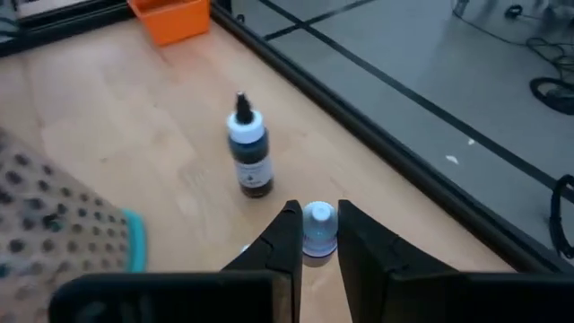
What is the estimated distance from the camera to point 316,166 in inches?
12.36

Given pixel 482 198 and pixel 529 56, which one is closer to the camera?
pixel 482 198

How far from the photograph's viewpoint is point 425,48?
1.954m

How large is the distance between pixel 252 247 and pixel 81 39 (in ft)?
1.927

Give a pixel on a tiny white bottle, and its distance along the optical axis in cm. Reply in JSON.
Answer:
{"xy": [318, 227], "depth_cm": 10.0}

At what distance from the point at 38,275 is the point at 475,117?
1821 mm

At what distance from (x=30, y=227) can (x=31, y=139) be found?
10.43 inches

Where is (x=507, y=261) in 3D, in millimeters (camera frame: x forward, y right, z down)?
(246, 186, 84)

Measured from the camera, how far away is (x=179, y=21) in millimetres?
453

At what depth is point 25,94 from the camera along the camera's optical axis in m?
0.401

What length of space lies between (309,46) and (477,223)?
1.962 m

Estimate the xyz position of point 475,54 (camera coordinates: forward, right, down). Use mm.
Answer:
(1898, 1229, -721)

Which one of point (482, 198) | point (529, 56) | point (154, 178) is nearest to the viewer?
point (154, 178)

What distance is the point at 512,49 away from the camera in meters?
1.919

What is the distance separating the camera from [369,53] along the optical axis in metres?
1.938

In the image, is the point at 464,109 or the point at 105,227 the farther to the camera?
the point at 464,109

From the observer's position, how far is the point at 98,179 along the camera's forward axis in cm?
31.1

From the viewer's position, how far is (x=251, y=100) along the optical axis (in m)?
0.383
